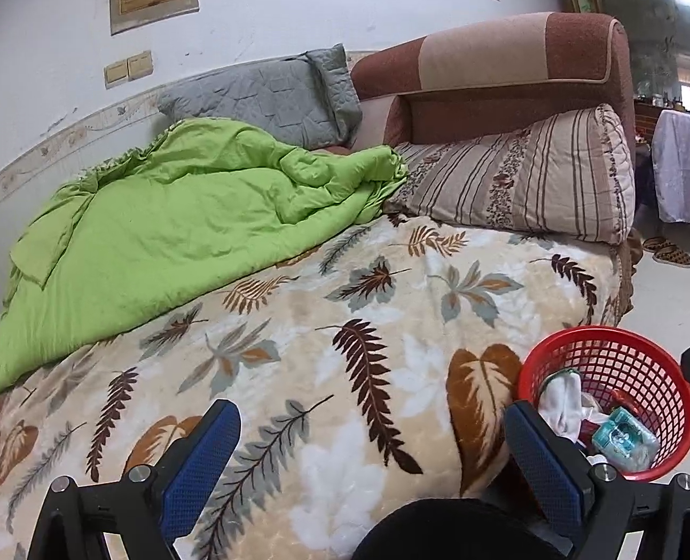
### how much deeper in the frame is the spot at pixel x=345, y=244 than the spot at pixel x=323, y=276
approximately 0.118 meters

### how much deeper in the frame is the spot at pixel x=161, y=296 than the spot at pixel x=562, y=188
approximately 0.110 meters

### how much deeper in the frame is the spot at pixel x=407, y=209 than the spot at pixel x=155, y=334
approximately 0.234 meters

